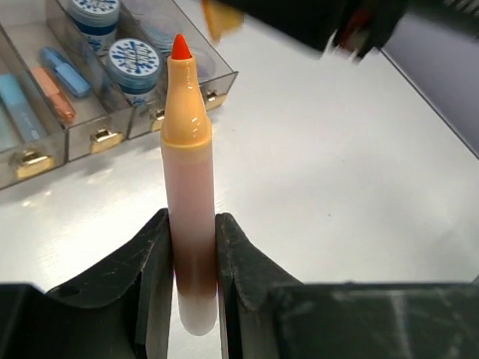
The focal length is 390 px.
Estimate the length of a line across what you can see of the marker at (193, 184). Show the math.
True span ≈ 1.4 cm
Opposite edges: (165, 185), (213, 184)
Apparent span = √((213 − 165)² + (185 − 184)²) = 48 px
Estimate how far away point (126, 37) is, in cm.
52.9
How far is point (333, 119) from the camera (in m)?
0.625
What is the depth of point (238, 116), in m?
0.561
